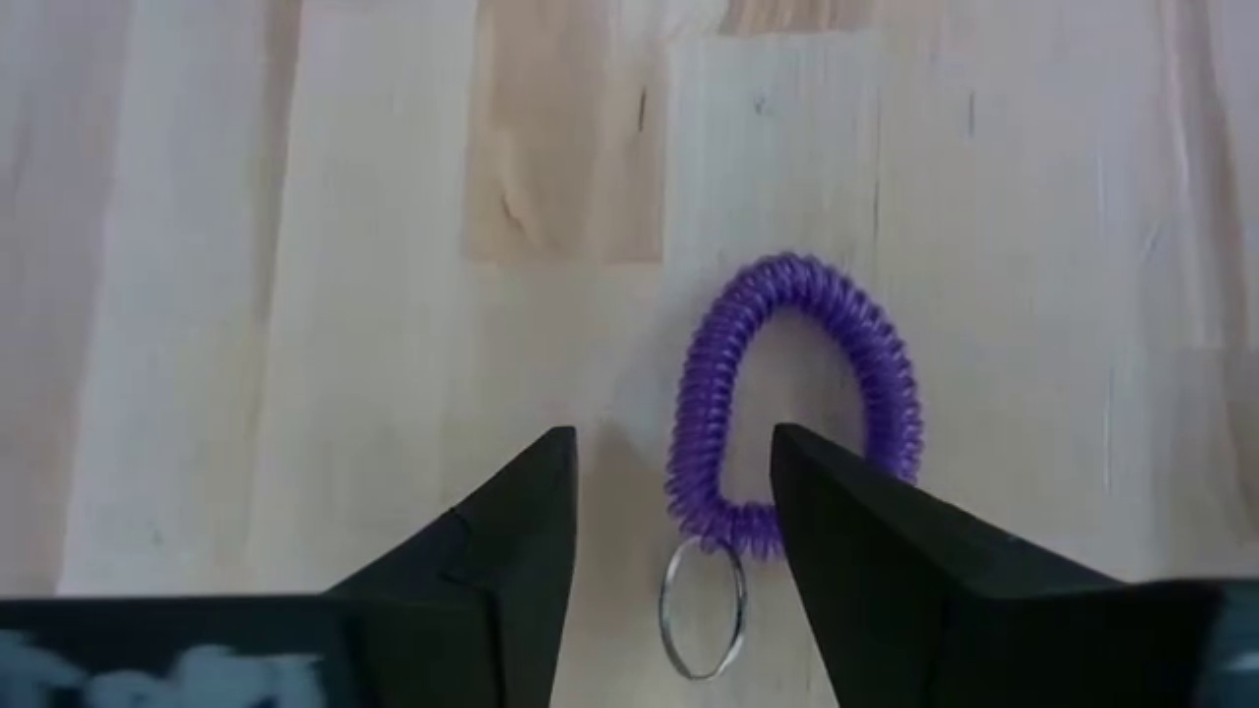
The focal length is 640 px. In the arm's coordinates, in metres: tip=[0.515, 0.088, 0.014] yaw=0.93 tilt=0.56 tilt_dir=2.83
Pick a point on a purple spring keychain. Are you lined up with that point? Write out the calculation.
Purple spring keychain: at (789, 384)
Spot straight below the gripper: (694, 460)
Error right in the image ≈ 0.018 m
Error up in the image ≈ 0.015 m
Image right, in the arm's axes = (cos(yaw), sin(yaw)) = (cos(0.93), sin(0.93)) = (0.598, 0.802)
Image up, in the arm's axes = (-sin(yaw), cos(yaw)) = (-0.802, 0.598)
Move = error right × image right + error up × image up = 0.018 × (0.598, 0.802) + 0.015 × (-0.802, 0.598) = (-0.001, 0.023) m
New position = tip + move = (0.515, 0.088) + (-0.001, 0.023) = (0.514, 0.111) m
Distance to move = √((-0.001)² + 0.023²) = 0.023 m
Lined up (within 0.02 m)? 0.023 ≥ 0.02, so no
